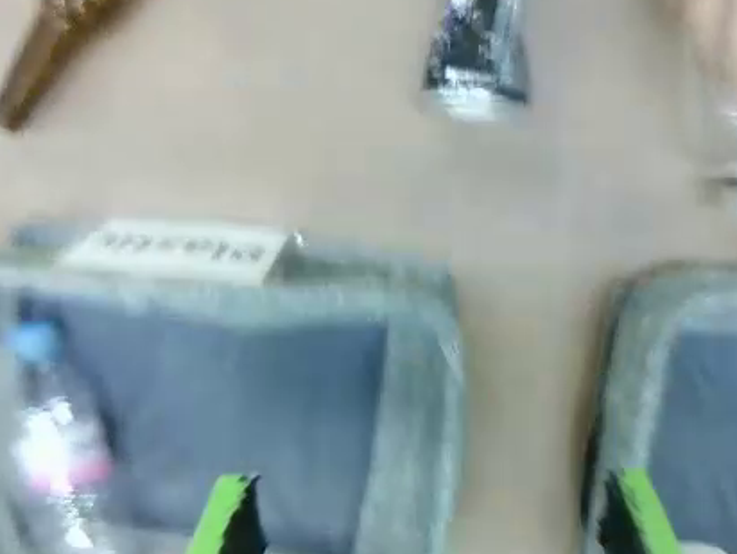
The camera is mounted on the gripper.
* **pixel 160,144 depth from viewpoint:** 366mm.
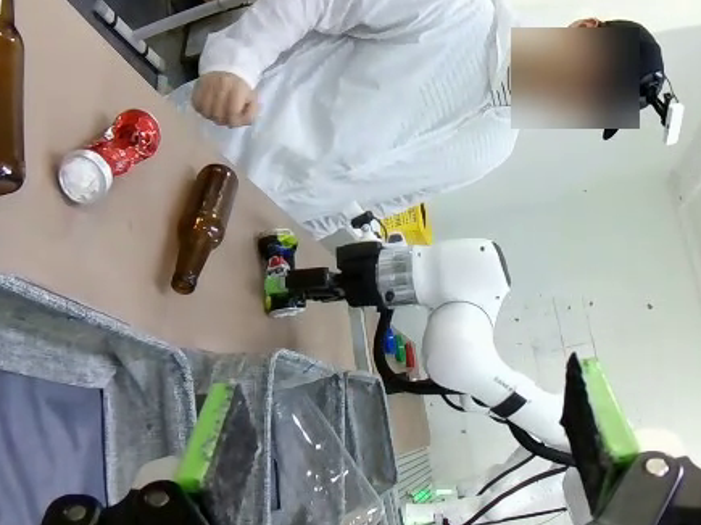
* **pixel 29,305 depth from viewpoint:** 322mm.
